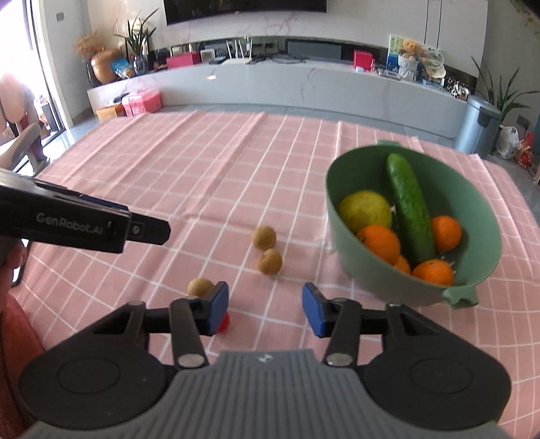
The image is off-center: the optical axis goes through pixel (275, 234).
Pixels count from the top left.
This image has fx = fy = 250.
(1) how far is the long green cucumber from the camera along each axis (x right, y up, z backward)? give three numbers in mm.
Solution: 155, 4, -231
